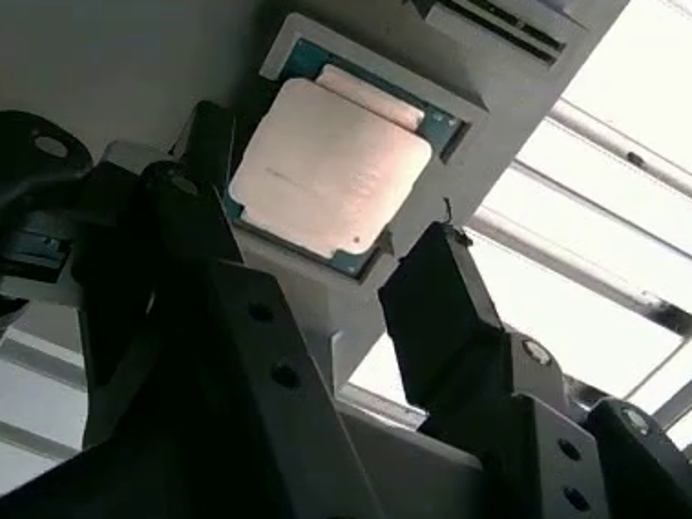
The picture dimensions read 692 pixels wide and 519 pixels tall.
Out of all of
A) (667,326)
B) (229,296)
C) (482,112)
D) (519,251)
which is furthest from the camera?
(667,326)

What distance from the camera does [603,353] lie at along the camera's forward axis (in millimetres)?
253

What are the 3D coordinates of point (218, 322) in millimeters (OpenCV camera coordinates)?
(-15, 7, 81)

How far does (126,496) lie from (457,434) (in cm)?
5.9

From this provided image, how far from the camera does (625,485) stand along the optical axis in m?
0.108

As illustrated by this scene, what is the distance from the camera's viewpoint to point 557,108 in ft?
0.668

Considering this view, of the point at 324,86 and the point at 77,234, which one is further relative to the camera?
the point at 324,86

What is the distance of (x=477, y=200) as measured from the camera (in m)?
0.210

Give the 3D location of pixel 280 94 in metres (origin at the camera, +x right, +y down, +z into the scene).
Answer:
(-0.016, -0.040, 0.174)

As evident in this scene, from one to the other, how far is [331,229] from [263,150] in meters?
0.029

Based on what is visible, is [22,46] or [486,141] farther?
[486,141]

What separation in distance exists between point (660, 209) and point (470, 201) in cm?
6.0

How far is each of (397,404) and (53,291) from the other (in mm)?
178

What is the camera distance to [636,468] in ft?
0.354

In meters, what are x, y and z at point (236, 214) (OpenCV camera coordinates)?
(-0.030, -0.012, 0.195)

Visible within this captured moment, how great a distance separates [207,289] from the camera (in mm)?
85

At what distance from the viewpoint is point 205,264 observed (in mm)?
90

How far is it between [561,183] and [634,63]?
0.038 metres

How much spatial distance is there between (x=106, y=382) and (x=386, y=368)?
15.9cm

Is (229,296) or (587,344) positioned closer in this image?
(229,296)

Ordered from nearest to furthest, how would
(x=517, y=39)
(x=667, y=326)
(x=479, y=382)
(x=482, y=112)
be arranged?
(x=479, y=382) < (x=517, y=39) < (x=482, y=112) < (x=667, y=326)

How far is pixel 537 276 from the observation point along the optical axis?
234 millimetres

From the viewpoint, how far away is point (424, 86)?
17.9 cm
